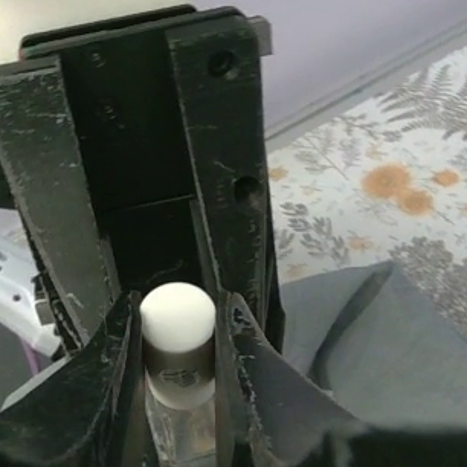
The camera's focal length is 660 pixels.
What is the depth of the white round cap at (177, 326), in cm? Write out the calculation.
Real span ≈ 1.4 cm
Edges: (177, 283), (177, 353)
Span in pixels = 353 - 283 = 70 px
Distance from the camera = focal length * real span / span in pixels = 660 * 1.4 / 70 = 13.2 cm
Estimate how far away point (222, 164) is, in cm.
16.9
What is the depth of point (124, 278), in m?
0.20
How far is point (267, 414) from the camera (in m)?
0.08
